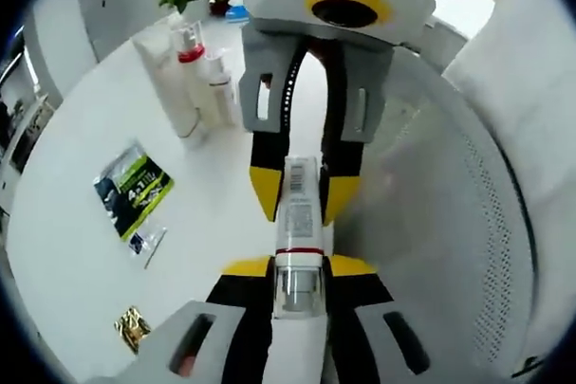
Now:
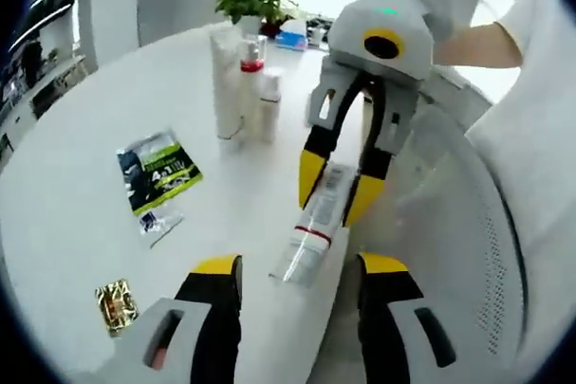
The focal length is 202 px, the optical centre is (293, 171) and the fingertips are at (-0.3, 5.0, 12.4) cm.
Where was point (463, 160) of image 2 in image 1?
[448, 111]
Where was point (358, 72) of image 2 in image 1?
[297, 39]
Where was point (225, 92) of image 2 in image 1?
[168, 91]
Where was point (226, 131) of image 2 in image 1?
[182, 129]
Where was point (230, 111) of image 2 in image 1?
[181, 107]
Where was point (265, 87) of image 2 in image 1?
[210, 72]
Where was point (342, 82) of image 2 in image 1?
[278, 60]
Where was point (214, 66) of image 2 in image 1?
[148, 69]
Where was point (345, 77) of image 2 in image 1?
[282, 50]
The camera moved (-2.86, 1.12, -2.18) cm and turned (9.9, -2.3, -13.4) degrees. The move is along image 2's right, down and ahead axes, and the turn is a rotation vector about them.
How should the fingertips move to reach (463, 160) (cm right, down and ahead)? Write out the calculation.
Match in image 1: (448, 111)
Lens distortion: too large to triangulate
Depth ≈ 18.2 cm
Right of the camera ≈ 21.0 cm
Down from the camera ≈ -1.3 cm
From the fingertips = (right, down, depth) − fingertips = (21.0, -1.3, 18.2) − (-0.3, 5.0, 12.4) = (21.3, -6.3, 5.8) cm
Between the fingers? no
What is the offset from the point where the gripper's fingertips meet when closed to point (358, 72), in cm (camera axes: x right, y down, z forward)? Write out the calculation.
Match in image 1: (297, 39)
Lens distortion: too large to triangulate
Depth ≈ 14.3 cm
Right of the camera ≈ 5.3 cm
Down from the camera ≈ -8.0 cm
From the fingertips = (right, down, depth) − fingertips = (5.3, -8.0, 14.3) − (-0.3, 5.0, 12.4) = (5.6, -13.0, 1.9) cm
Between the fingers? no
